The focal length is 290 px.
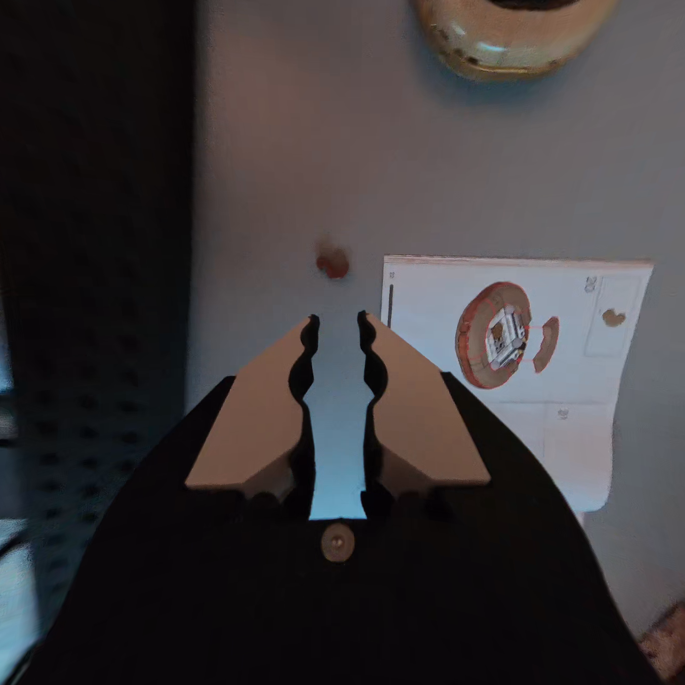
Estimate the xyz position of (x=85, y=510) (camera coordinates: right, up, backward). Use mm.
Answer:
(-171, -111, -191)

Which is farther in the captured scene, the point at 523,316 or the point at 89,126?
the point at 523,316

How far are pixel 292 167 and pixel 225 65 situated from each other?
0.059m

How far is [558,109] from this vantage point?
0.541 ft

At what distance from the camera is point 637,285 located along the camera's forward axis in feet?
0.628

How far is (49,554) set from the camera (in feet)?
0.651

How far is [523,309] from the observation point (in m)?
0.193

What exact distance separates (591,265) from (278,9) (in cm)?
23.5

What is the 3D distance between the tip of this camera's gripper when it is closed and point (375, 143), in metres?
0.105

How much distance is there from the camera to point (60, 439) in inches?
7.05

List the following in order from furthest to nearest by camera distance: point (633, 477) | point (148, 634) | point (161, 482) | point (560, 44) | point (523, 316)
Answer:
1. point (633, 477)
2. point (523, 316)
3. point (560, 44)
4. point (161, 482)
5. point (148, 634)

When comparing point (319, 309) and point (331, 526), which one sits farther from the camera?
point (319, 309)

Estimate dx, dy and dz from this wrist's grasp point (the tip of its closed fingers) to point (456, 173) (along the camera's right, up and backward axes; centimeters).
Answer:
(7.0, 8.8, -1.9)

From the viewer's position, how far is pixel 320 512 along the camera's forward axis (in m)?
0.225

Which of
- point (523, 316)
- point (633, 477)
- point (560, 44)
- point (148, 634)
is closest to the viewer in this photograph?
point (148, 634)

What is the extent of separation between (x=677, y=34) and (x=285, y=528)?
0.984ft

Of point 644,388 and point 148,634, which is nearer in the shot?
point 148,634

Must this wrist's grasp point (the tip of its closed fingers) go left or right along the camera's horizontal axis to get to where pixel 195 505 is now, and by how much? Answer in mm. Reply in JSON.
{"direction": "left", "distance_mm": 29}

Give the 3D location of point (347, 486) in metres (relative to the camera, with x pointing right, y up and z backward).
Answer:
(0.004, -0.111, -0.221)

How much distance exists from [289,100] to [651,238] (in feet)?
0.786

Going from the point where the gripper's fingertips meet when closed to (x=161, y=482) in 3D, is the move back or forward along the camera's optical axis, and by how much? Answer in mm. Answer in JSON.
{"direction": "back", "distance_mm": 90}

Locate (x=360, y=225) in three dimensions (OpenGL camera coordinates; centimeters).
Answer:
(1.1, 7.2, -17.7)

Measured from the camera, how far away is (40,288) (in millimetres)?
158

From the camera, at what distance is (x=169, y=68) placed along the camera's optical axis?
14.1 cm

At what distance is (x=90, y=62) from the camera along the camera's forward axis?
13.5cm

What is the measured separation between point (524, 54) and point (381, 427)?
189 millimetres

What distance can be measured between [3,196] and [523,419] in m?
0.339
